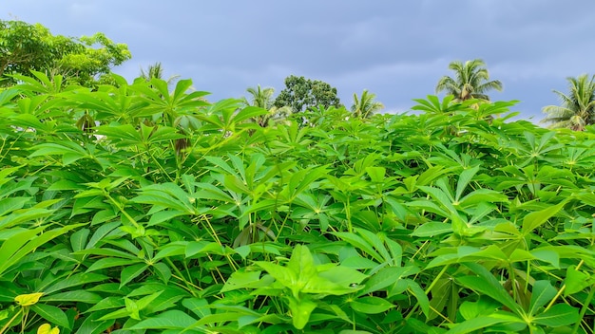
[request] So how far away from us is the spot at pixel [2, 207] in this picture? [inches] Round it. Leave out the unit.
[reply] 47
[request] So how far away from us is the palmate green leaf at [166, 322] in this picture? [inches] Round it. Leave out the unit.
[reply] 37
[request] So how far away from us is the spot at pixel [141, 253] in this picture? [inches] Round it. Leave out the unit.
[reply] 44
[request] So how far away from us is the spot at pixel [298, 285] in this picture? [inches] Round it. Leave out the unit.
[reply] 31
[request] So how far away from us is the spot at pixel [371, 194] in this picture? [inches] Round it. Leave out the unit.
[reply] 49
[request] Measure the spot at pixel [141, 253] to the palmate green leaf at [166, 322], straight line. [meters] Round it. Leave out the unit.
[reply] 0.24
